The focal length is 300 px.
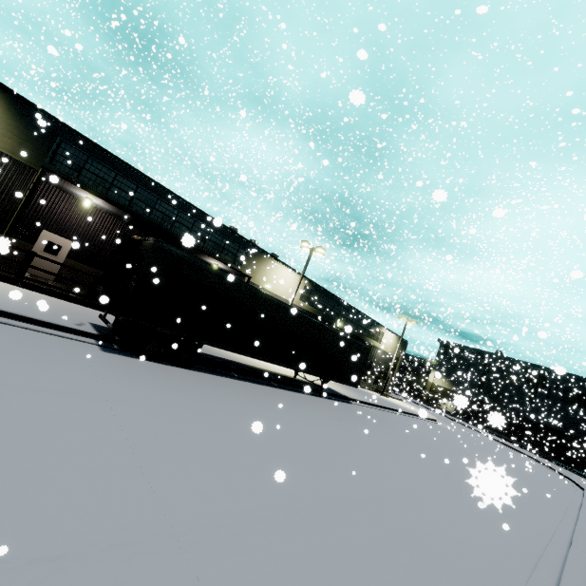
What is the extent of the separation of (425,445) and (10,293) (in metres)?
17.4

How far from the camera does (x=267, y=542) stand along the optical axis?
3.91 m

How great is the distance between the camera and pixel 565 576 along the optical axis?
5.83m

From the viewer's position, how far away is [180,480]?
14.7ft

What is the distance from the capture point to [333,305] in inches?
1237

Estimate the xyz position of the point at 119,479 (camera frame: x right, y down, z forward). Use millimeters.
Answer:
(-2267, 2431, 3980)

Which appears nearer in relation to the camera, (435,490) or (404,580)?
(404,580)

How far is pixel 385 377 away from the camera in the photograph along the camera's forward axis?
40551 mm

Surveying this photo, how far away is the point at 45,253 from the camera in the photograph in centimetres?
1699

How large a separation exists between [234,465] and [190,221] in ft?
57.7

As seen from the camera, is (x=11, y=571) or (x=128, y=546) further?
(x=128, y=546)

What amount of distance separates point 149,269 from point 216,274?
242 centimetres

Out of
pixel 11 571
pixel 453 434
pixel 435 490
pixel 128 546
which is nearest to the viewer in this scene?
pixel 11 571

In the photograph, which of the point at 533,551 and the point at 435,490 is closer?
the point at 533,551

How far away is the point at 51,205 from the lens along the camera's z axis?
55.1 ft

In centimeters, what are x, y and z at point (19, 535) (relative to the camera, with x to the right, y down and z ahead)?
(-245, 217, 273)

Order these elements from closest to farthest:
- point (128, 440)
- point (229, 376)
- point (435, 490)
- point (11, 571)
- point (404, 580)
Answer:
point (11, 571) < point (404, 580) < point (128, 440) < point (435, 490) < point (229, 376)

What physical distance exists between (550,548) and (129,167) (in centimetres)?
2280

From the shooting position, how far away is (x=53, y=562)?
2630 mm

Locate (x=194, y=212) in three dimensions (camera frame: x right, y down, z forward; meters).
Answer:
(-6.35, -5.18, 19.47)

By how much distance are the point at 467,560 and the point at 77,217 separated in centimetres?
2187

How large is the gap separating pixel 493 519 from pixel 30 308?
1521 centimetres

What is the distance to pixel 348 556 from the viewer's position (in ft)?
14.2
